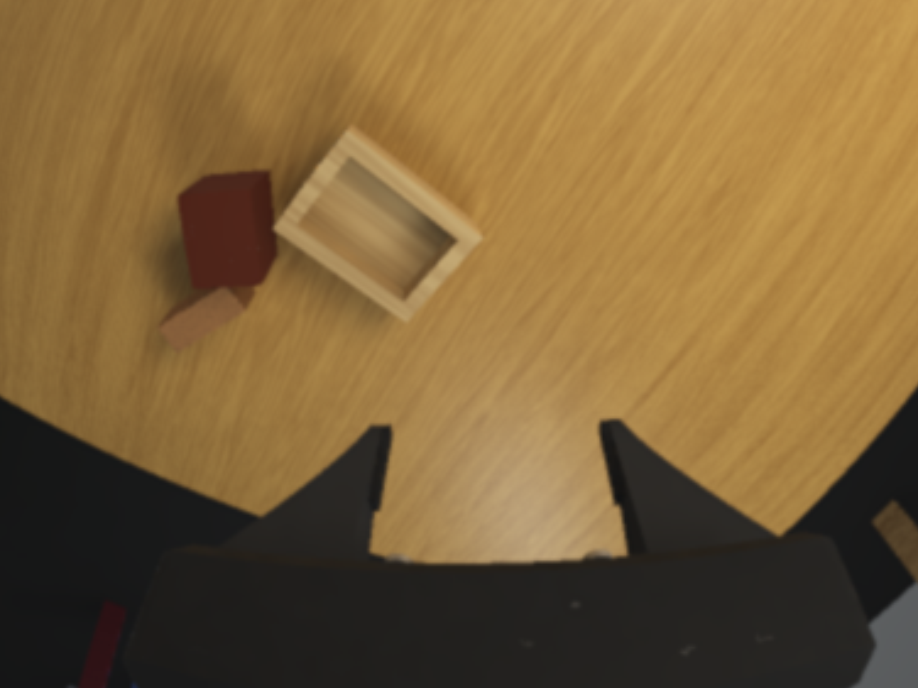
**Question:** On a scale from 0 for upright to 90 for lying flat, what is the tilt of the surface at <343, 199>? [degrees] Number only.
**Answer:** 90

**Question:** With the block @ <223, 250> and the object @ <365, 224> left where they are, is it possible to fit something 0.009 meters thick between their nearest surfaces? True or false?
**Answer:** false

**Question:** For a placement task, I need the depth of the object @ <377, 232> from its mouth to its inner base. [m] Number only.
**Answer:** 0.016

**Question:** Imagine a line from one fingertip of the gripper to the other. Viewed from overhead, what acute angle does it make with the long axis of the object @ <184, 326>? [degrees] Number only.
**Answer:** 23

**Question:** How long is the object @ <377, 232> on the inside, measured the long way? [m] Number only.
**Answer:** 0.070

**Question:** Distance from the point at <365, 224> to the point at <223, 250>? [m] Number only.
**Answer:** 0.077

